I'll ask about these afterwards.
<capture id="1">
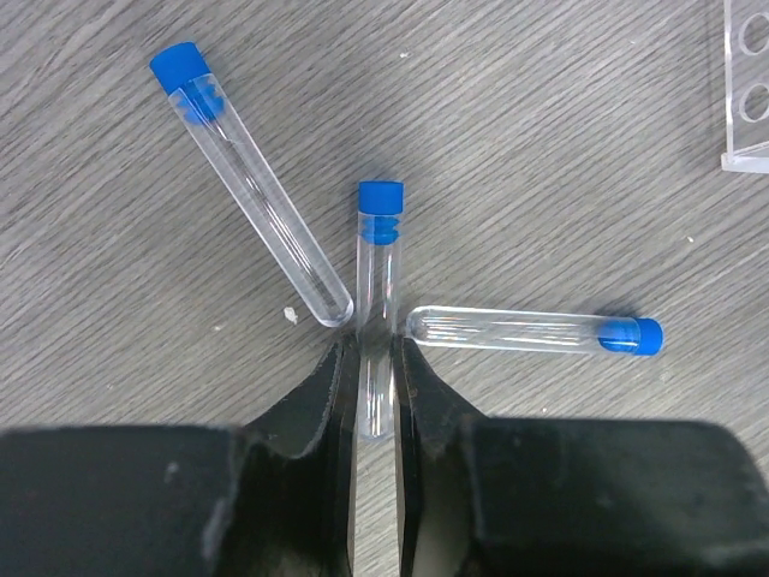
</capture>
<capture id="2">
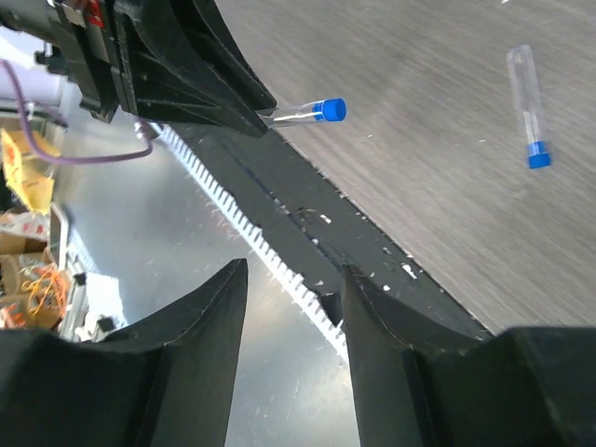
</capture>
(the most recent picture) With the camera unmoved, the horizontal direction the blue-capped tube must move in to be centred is left.
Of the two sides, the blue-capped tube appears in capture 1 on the left.
